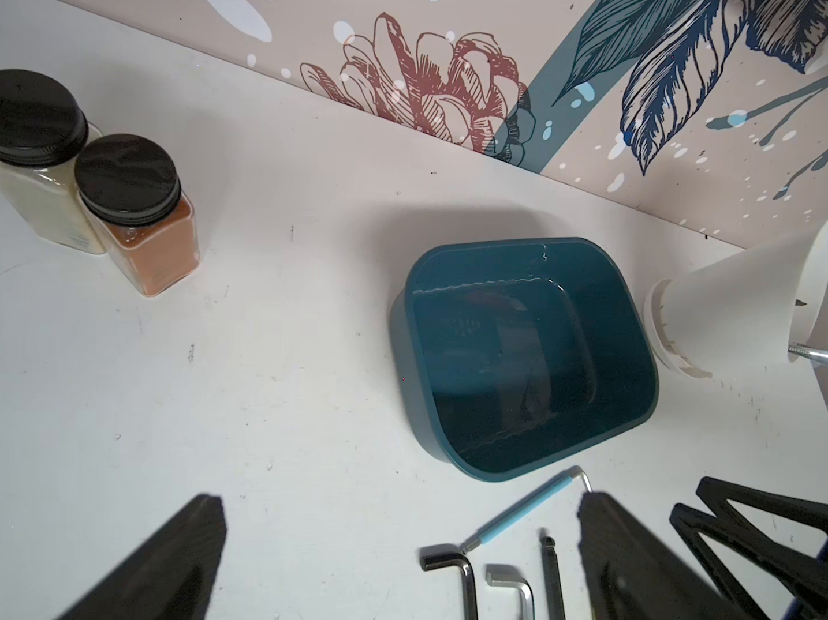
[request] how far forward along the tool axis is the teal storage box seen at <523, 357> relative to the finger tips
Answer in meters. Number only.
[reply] 0.251
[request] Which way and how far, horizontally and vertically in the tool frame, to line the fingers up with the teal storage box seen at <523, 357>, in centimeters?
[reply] 11.8 to the right and 14.2 down
